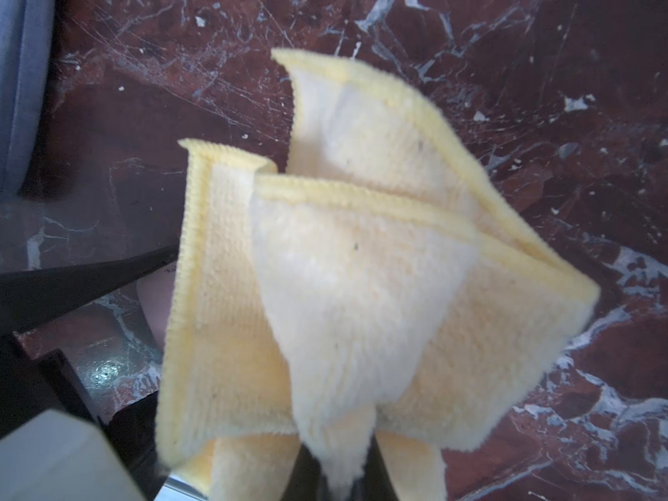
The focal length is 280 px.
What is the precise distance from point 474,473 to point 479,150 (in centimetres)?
20.6

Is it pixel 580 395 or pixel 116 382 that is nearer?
pixel 580 395

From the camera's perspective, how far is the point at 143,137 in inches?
7.29

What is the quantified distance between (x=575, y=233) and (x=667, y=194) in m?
0.05

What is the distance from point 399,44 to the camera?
0.522 feet

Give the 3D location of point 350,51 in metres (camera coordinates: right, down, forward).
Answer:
(0.009, -0.107, 0.163)

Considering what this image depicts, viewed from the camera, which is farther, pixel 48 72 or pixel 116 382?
pixel 116 382

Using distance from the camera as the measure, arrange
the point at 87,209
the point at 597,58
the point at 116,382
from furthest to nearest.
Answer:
the point at 116,382 → the point at 87,209 → the point at 597,58

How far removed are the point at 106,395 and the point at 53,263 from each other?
102mm

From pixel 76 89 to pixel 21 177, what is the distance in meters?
0.07

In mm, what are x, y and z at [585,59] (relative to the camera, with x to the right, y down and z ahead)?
(136, -96, 150)

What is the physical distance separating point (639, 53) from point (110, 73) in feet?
1.00

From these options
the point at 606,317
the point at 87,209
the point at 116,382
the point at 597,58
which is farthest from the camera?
the point at 116,382

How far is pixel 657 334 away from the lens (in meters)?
0.17

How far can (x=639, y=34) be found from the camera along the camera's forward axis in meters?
0.15

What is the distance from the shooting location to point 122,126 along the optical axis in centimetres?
18.6

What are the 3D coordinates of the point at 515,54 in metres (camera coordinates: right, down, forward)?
(0.100, -0.100, 0.153)

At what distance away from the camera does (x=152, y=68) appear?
0.581 ft

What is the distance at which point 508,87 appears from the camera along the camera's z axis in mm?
157

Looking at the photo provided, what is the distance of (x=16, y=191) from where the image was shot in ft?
0.62

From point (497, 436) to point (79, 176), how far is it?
331 millimetres

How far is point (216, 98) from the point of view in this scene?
0.18m

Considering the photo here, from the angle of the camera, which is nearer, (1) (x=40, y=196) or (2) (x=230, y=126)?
(2) (x=230, y=126)
